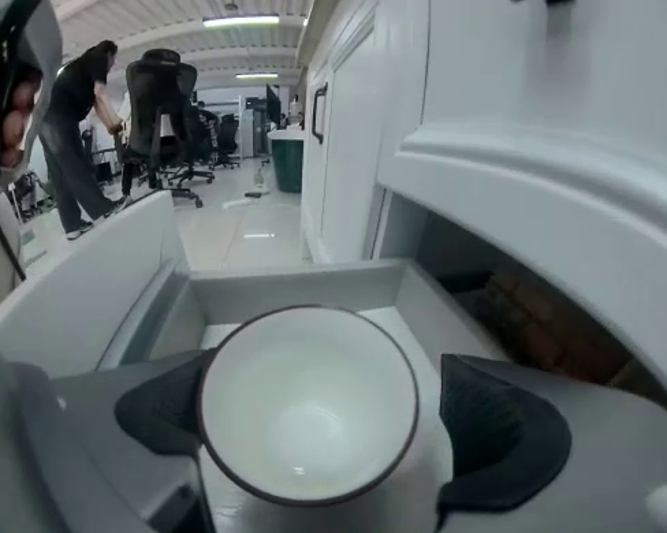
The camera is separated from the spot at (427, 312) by 6.7 in.
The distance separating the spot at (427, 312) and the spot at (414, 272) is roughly 1.5 in.
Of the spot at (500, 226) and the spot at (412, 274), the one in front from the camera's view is the spot at (500, 226).
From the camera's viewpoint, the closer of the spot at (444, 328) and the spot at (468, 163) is the spot at (468, 163).
